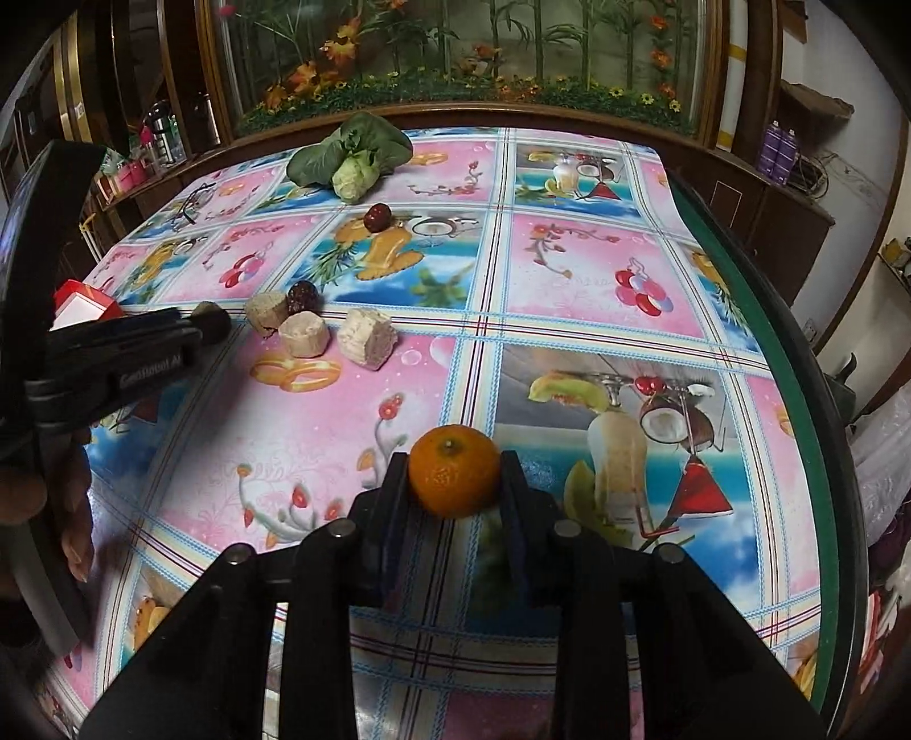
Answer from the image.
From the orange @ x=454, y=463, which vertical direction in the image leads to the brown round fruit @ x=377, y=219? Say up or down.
Up.

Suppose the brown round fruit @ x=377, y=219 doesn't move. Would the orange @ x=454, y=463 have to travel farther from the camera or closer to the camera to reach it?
Farther.

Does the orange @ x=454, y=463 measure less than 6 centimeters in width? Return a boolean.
True

